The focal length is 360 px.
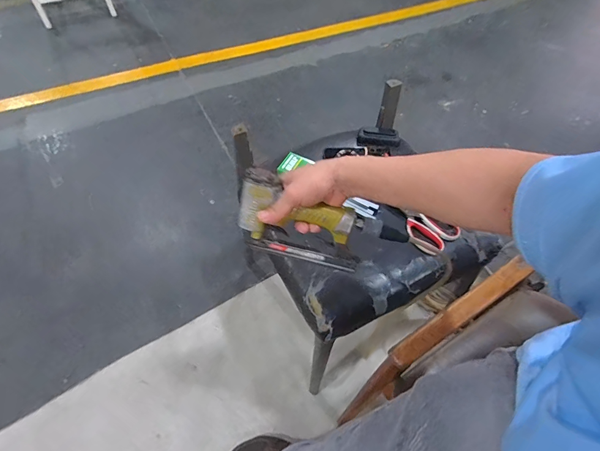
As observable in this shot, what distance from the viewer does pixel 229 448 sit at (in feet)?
3.02

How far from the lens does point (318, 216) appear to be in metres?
0.52

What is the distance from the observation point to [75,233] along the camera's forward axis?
1.34 metres

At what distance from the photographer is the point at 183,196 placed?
1459mm

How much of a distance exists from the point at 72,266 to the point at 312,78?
1370mm

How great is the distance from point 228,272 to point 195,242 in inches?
7.13

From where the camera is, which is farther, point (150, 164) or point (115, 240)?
point (150, 164)

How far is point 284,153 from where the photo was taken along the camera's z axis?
160.7cm

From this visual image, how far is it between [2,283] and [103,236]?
1.113 ft

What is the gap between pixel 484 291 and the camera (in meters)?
0.59

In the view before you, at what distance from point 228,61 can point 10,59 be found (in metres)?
1.27

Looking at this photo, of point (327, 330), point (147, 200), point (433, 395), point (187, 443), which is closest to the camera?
point (433, 395)

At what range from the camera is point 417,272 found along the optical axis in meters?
0.69

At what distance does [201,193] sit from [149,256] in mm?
322

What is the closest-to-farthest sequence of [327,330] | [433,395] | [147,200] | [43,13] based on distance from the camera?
[433,395] < [327,330] < [147,200] < [43,13]

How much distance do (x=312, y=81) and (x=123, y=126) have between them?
940mm

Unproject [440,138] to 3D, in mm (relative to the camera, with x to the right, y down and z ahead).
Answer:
(696, -429, 1763)

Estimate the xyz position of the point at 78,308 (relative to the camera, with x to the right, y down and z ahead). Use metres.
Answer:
(-0.722, 0.270, 1.157)

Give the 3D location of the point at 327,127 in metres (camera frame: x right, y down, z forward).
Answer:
(0.128, -0.463, 1.678)

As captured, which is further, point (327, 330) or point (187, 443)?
point (187, 443)

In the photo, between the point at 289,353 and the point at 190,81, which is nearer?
the point at 289,353

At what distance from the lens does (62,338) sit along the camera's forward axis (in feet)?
3.60

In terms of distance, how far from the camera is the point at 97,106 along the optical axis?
1.80 meters
